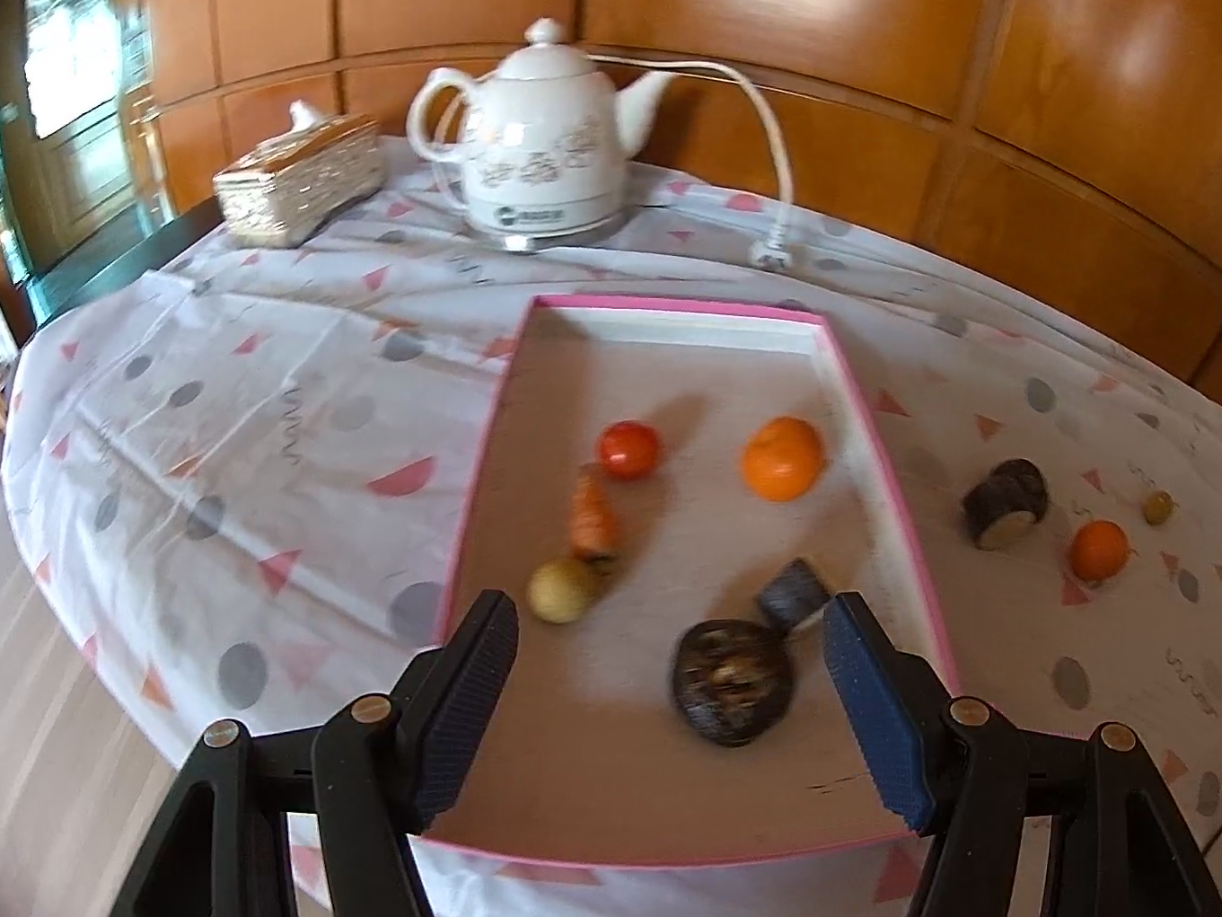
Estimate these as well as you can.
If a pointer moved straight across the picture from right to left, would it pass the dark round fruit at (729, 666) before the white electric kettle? Yes
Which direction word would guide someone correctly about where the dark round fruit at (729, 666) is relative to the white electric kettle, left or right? Right
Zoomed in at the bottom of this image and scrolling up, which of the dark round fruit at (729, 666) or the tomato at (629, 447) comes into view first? The dark round fruit
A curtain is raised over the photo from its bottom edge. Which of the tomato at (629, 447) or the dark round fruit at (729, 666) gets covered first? The dark round fruit
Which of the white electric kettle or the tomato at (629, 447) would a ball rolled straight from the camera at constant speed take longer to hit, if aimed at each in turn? The white electric kettle
